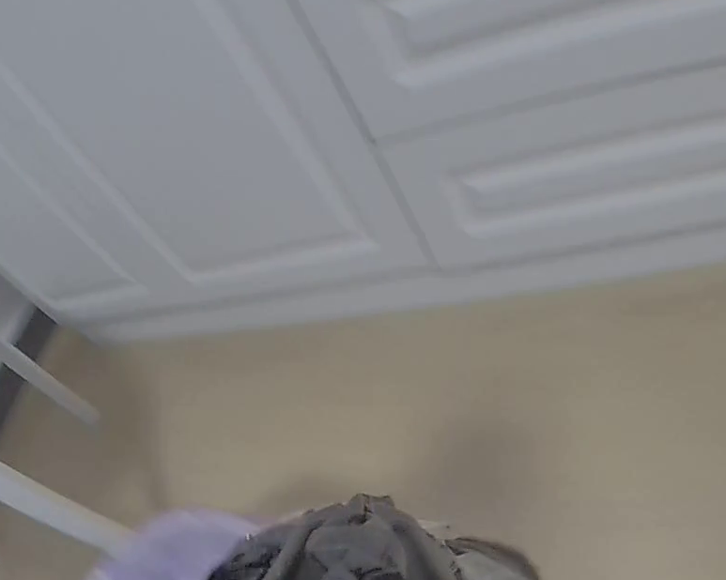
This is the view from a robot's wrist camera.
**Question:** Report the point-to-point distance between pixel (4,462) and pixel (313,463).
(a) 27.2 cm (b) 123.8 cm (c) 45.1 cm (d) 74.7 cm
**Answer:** d

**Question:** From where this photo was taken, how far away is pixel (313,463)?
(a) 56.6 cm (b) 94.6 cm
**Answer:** a

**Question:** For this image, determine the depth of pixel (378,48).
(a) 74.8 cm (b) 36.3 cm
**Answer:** b

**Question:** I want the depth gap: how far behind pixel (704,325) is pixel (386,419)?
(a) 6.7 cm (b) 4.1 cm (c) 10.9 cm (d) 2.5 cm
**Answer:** c

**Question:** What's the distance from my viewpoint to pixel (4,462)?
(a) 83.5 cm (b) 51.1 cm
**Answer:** a

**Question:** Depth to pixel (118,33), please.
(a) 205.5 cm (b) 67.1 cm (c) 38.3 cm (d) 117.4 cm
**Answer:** c

